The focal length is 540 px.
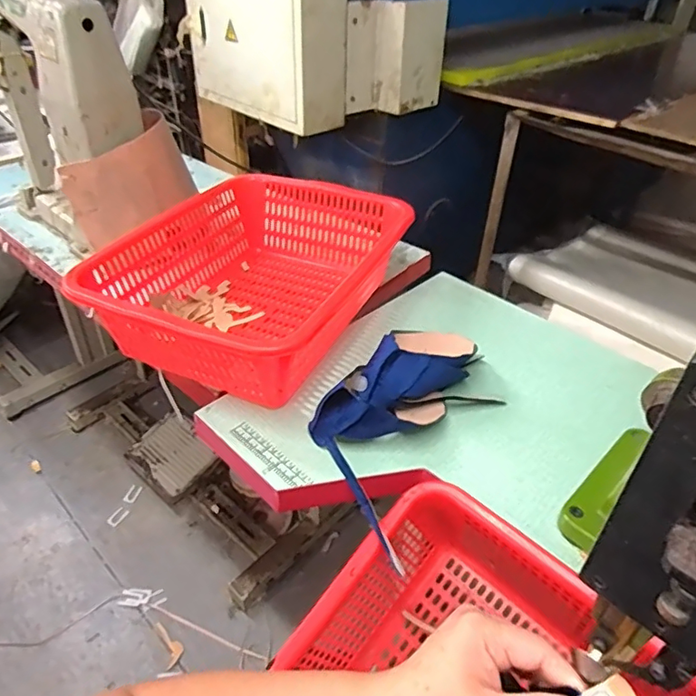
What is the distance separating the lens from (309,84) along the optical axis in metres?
1.233

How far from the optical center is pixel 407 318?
2.685ft

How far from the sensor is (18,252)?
3.234 feet

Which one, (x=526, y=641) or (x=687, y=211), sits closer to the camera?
(x=526, y=641)

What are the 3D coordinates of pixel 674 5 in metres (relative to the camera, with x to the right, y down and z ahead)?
(1.291, -1.352, 2.095)

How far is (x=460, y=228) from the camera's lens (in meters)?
1.761

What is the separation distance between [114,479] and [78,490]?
8.8cm

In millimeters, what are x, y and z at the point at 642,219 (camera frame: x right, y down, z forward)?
(1128, -491, 2054)

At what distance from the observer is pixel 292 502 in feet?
1.909

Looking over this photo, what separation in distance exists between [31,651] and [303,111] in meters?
1.314

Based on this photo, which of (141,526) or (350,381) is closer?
(350,381)

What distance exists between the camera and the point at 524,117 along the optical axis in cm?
126.3

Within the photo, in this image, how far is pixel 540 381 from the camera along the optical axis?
0.722m

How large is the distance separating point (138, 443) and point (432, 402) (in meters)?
1.058

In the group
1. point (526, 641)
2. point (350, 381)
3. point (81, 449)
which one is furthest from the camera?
point (81, 449)

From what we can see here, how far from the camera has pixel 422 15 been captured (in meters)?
1.224

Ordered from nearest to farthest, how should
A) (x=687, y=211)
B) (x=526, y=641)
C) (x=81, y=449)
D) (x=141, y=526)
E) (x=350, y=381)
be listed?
(x=526, y=641) → (x=350, y=381) → (x=141, y=526) → (x=81, y=449) → (x=687, y=211)

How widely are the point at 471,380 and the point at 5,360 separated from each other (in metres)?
1.629

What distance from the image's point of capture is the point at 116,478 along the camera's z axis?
1433 millimetres

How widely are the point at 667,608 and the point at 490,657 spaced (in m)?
0.126

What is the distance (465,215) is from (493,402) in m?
1.182

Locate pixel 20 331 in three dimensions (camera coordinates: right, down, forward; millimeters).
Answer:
(-1105, -57, 1814)

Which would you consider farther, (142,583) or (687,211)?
(687,211)
